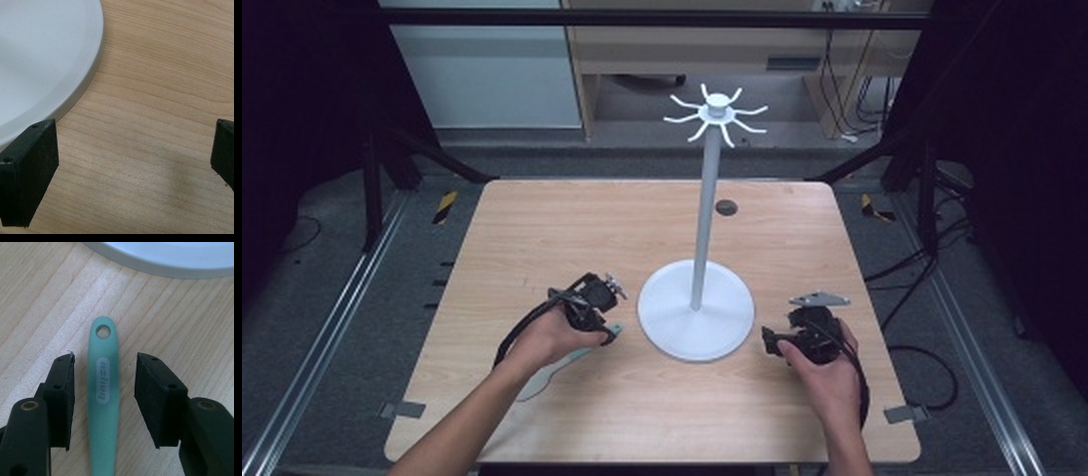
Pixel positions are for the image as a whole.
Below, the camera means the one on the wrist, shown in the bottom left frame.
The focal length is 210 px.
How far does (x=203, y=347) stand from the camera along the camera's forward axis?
0.130 metres

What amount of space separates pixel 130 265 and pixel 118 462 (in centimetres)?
11.4

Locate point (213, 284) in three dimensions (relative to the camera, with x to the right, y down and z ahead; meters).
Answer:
(0.054, -0.043, 0.130)

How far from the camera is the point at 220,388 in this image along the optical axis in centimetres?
13.1

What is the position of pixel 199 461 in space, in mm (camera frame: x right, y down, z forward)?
(24, 31, 68)

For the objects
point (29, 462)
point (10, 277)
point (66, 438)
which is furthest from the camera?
point (10, 277)

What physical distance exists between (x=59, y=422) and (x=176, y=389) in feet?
0.137

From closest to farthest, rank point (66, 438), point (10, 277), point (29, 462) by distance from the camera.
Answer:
point (29, 462) → point (66, 438) → point (10, 277)

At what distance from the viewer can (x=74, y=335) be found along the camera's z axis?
0.398 feet

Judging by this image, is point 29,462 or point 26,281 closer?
point 29,462

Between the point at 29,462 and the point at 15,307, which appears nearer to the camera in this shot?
the point at 29,462

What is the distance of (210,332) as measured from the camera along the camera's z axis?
5.13 inches

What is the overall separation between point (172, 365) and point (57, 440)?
0.262 ft

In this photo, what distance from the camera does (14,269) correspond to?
0.117m

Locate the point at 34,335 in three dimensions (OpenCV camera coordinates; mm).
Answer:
(-48, -14, 118)

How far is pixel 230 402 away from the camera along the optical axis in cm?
13.2

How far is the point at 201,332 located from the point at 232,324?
18mm

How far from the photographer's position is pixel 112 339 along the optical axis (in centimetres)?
11.9

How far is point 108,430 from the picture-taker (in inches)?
4.64

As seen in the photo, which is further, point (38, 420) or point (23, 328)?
point (23, 328)

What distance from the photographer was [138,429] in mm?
126

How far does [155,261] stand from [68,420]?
93 millimetres

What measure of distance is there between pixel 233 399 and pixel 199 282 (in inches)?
2.75
